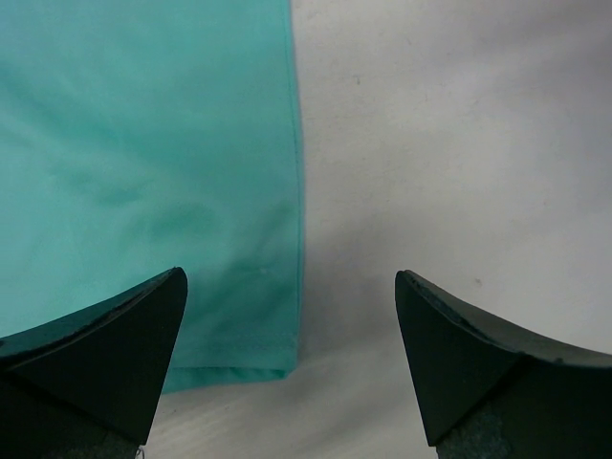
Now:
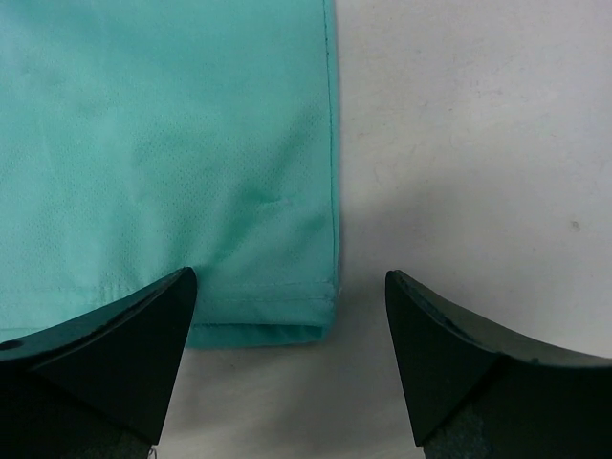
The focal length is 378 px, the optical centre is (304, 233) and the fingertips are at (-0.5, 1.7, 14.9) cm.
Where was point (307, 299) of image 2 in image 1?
[275, 348]
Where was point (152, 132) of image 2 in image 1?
[158, 218]
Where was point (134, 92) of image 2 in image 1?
[144, 187]
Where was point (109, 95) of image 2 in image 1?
[124, 190]
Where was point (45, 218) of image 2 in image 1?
[68, 291]
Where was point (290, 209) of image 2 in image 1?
[264, 278]
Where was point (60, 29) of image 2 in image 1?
[85, 140]
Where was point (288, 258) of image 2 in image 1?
[261, 316]
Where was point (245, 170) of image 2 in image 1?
[231, 247]
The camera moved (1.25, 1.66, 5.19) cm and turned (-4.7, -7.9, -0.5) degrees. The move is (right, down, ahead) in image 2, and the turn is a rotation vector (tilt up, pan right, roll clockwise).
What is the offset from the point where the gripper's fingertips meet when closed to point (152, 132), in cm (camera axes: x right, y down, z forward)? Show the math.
Match in image 1: (158, 218)
Lens distortion: small
Without the rotation = (158, 218) rotated by (4.7, 7.9, 0.5) degrees = (215, 187)
Shift in x = 215 - 152 = 63 px
Pixels from centre = 215 - 304 = -89 px
Depth = (focal length * move right - pixels from centre * move ahead) / shift = (378 * 1.25 - (-89) * 5.19) / 63 = (472.5 - (-461.91)) / 63 = 934.41 / 63 = 14.8 cm
Right of the camera = (x - centre x) * depth / focal length = (152 - 304) * 14.8 / 378 = -6.0 cm
Down from the camera = (y - centre y) * depth / focal length = (132 - 233) * 14.8 / 378 = -4.0 cm
From the fingertips = (right, down, depth) - fingertips = (-6.0, -4.0, 14.8) - (-0.5, 1.7, 14.9) = (-5.5, -5.7, -0.1) cm
Is that point where the fingertips would close? no
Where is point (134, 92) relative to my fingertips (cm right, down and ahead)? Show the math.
Match in image 1: (144, 187)
Lens distortion: small
Without the rotation = (144, 187) rotated by (4.7, 7.9, 0.5) degrees = (201, 157)
Shift in x = 201 - 134 = 67 px
Pixels from centre = 201 - 304 = -103 px
Depth = (focal length * move right - pixels from centre * move ahead) / shift = (378 * 1.25 - (-103) * 5.19) / 67 = (472.5 - (-534.57)) / 67 = 1007.07 / 67 = 15.0 cm
Right of the camera = (x - centre x) * depth / focal length = (134 - 304) * 15.0 / 378 = -6.7 cm
Down from the camera = (y - centre y) * depth / focal length = (92 - 233) * 15.0 / 378 = -5.6 cm
From the fingertips = (right, down, depth) - fingertips = (-6.7, -5.6, 15.0) - (-0.5, 1.7, 14.9) = (-6.2, -7.3, 0.1) cm
Is that point where the fingertips would close? no
